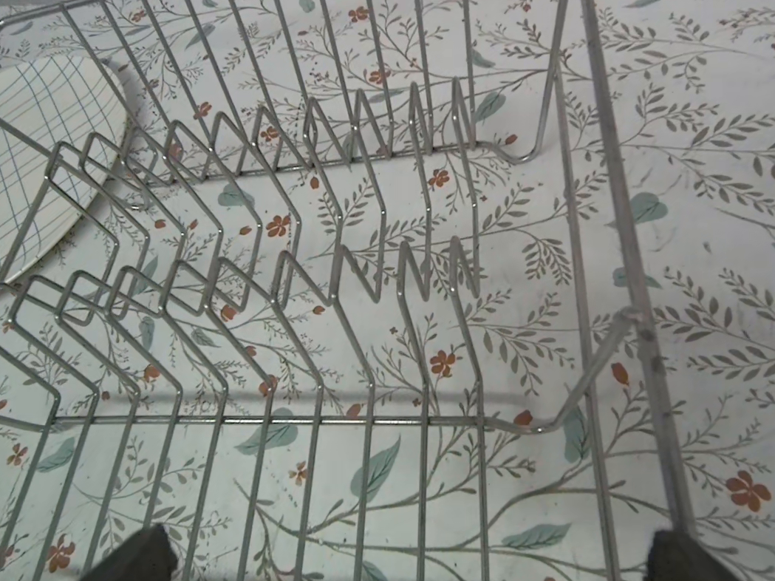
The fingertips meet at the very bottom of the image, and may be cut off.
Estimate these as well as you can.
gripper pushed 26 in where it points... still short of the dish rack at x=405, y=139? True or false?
False.
